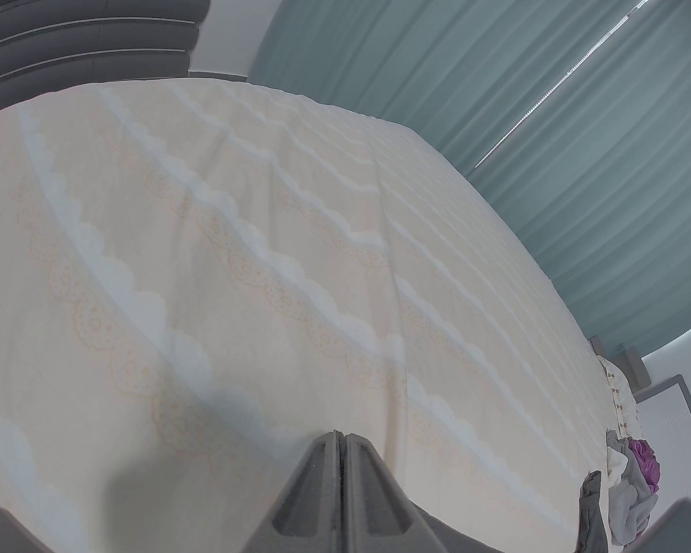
Input: In this picture, how far from the camera is the surface at (406, 273)? Give it in millimeters. Just the number.
Output: 209
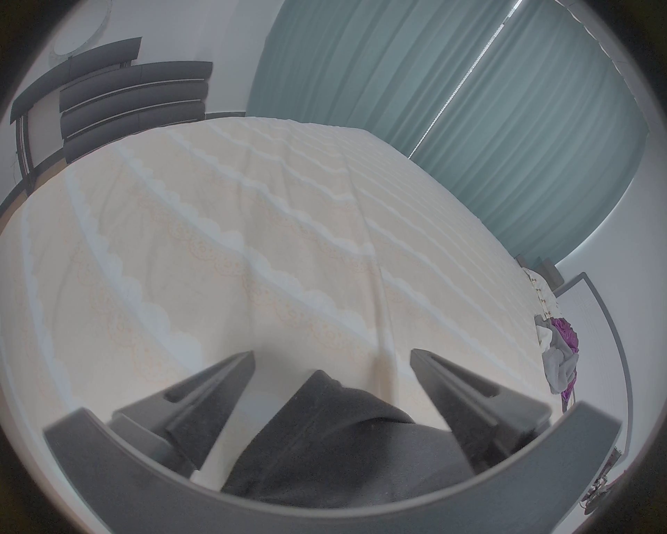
Input: In this picture, how far from the camera is the surface at (246, 314)? Give it in millimeters. Just the number.
Output: 103
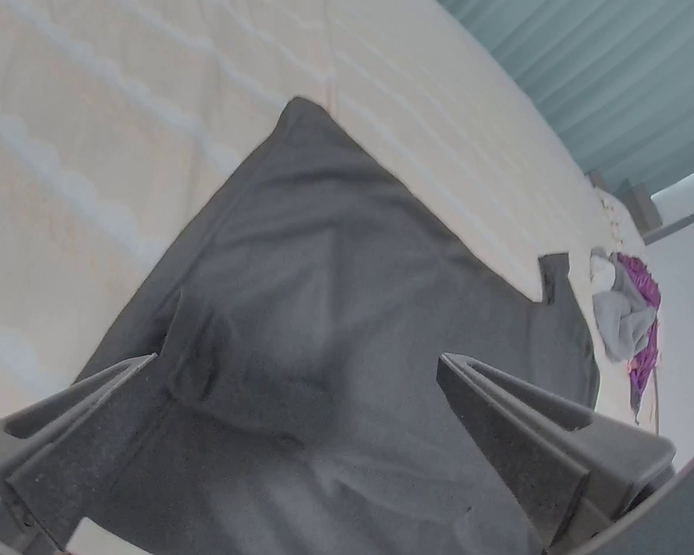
Input: In this picture, how far from the camera is the surface at (299, 83)? Give it in millimeters. Just the number.
Output: 226
